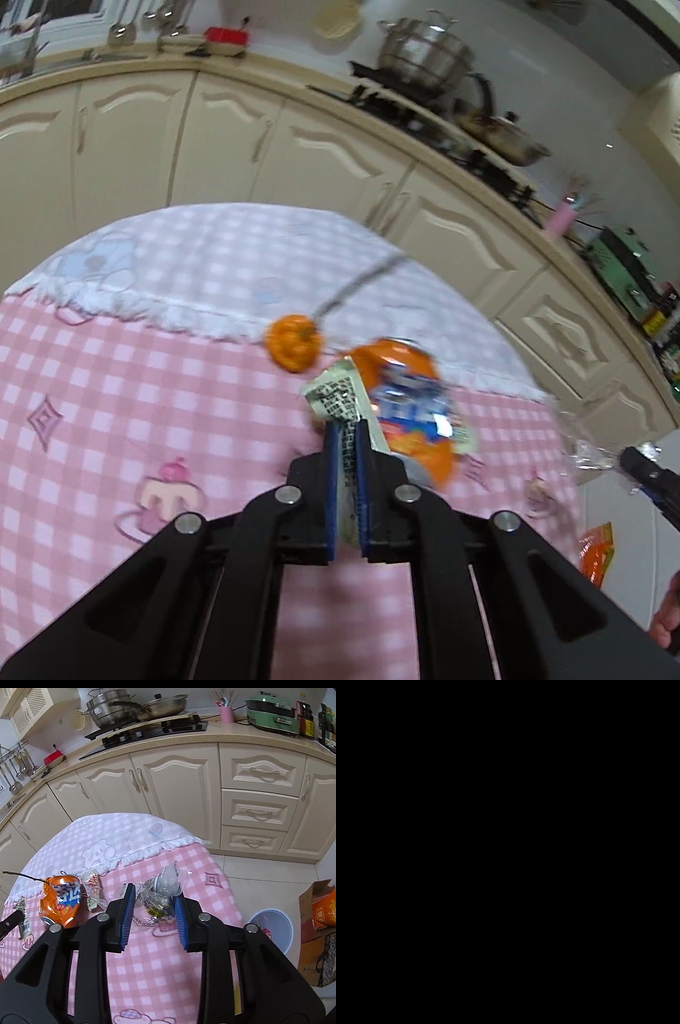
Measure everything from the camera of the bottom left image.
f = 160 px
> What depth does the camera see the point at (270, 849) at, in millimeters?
about 863 millimeters
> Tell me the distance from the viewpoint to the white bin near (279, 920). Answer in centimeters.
about 55.8 centimeters
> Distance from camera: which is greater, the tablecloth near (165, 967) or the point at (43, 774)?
the point at (43, 774)
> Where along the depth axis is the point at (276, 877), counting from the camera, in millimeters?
about 880 millimeters
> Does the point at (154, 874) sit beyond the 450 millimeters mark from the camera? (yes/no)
no
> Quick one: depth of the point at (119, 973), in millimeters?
about 161 millimeters
